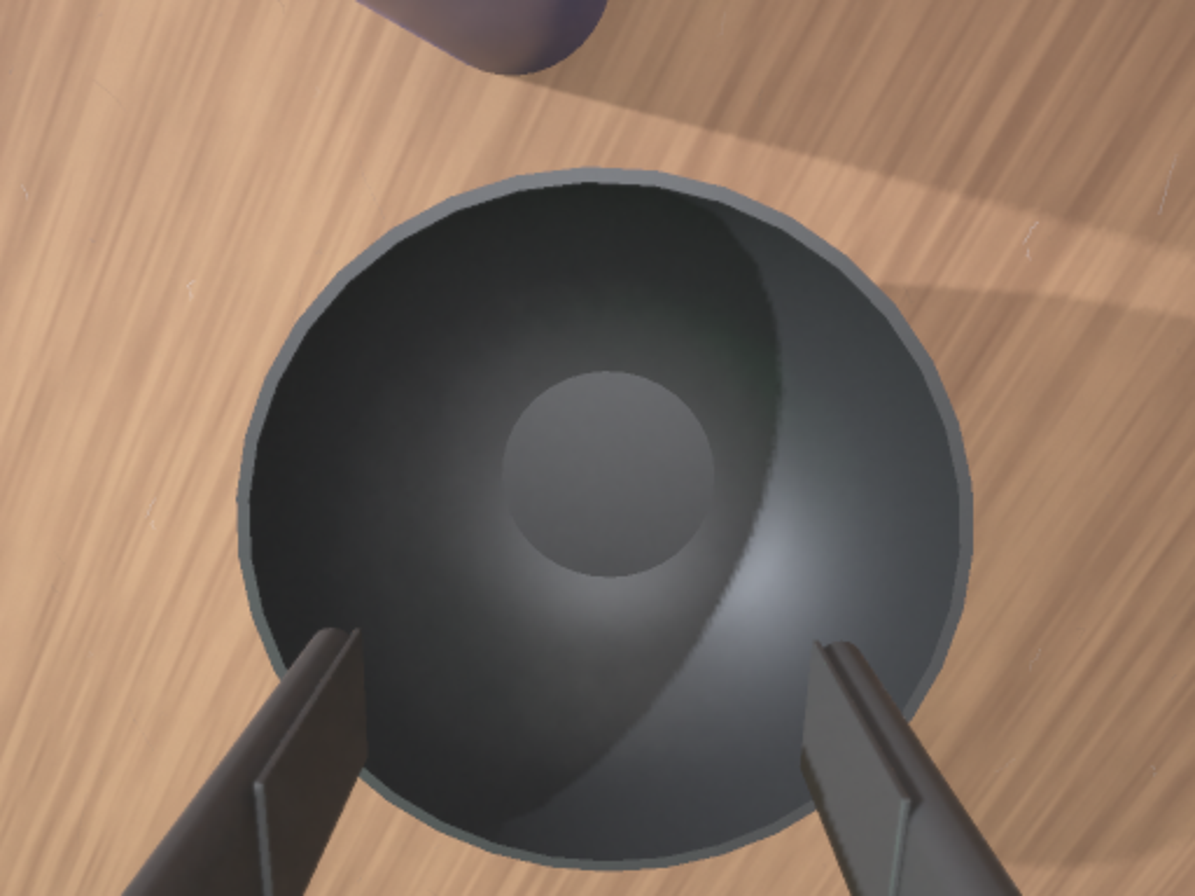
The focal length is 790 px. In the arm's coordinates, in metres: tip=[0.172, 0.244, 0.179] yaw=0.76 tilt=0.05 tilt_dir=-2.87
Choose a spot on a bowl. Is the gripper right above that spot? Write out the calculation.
Bowl: pixel (603, 509)
Spot straight below the gripper: (611, 470)
Gap right in the picture ≈ -0.003 m
Gap up in the picture ≈ -0.013 m
Picture right, in the arm's axes = (cos(yaw), sin(yaw)) = (cos(0.76), sin(0.76)) = (0.725, 0.689)
Picture up, in the arm's axes = (-sin(yaw), cos(yaw)) = (-0.689, 0.725)
Move = gap right · picture right + gap up · picture up = -0.003 · (0.725, 0.689) + (-0.013) · (-0.689, 0.725) = (0.007, -0.011) m
Target = tip + move = (0.172, 0.244) + (0.007, -0.011) = (0.179, 0.233) m
Distance to move = √(0.007² + (-0.011)²) = 0.013 m
Lined up (within 0.02 m)? 0.013 < 0.02, so yes
